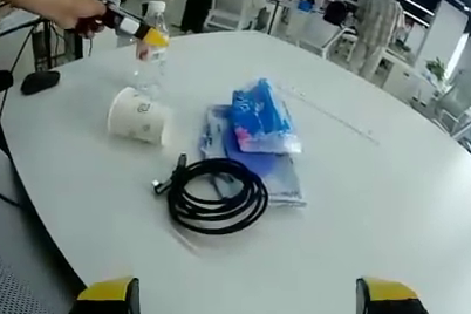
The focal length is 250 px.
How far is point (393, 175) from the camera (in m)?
0.436
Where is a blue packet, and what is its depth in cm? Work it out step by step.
Pixel: (258, 121)
Edge pixels: (234, 135), (287, 112)
Size in the image = √((287 - 234)² + (135 - 112)²) = 58 px
Real size ≈ 8.8 cm
Depth = focal length × real size / size in the image = 250 × 8.8 / 58 = 37.9 cm
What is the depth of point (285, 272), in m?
0.241
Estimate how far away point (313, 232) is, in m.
0.289
